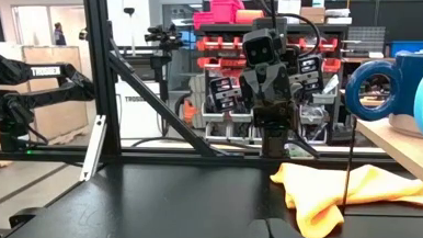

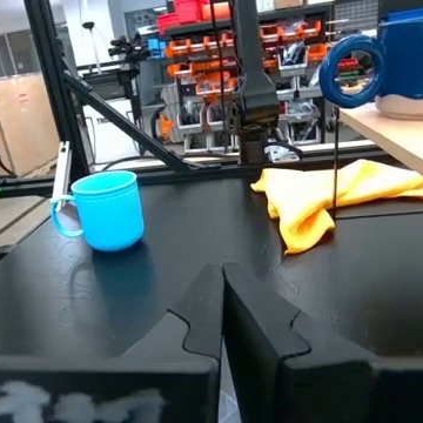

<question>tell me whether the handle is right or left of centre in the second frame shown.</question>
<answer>right</answer>
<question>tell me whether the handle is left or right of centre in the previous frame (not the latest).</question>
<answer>right</answer>
